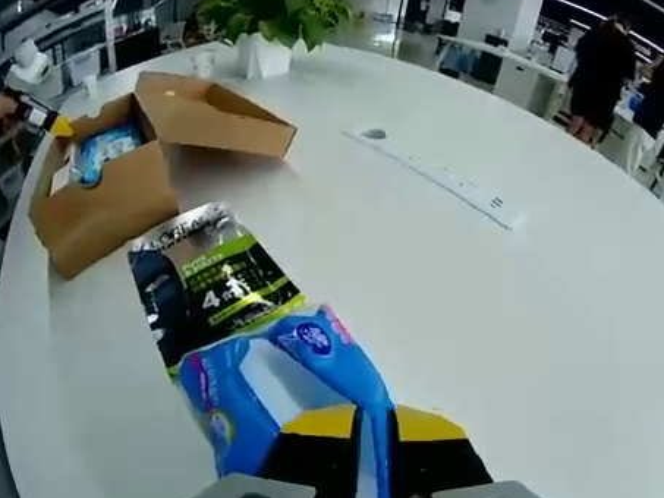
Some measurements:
**Question:** Looking at this photo, what's the depth of the surface at (204, 157)? Roughly is fine. Reply in plain English.
**Answer:** The surface at (204, 157) sits 40 cm from the camera.

**Question:** Looking at this photo, what's the depth of the blue soft pack at (282, 388)? Roughly is fine. Reply in plain English.
**Answer:** The blue soft pack at (282, 388) sits 13 cm from the camera.

**Question:** Looking at this photo, what's the depth of the surface at (481, 177)? Roughly is fine. Reply in plain English.
**Answer:** The surface at (481, 177) sits 39 cm from the camera.

**Question:** Looking at this photo, what's the depth of the surface at (203, 136)? Roughly is fine. Reply in plain English.
**Answer:** The surface at (203, 136) sits 27 cm from the camera.

**Question:** Looking at this photo, what's the depth of the surface at (159, 482)? Roughly is fine. Reply in plain English.
**Answer:** The surface at (159, 482) sits 13 cm from the camera.

**Question:** Looking at this photo, what's the depth of the surface at (440, 274)? Roughly is fine. Reply in plain English.
**Answer:** The surface at (440, 274) sits 26 cm from the camera.

**Question:** Could you tell me how far apart the blue soft pack at (282, 388) and the surface at (440, 274) really are? Roughly is fine. Reply in plain English.
**Answer:** Measured point to point, the blue soft pack at (282, 388) and the surface at (440, 274) are 18 cm apart.

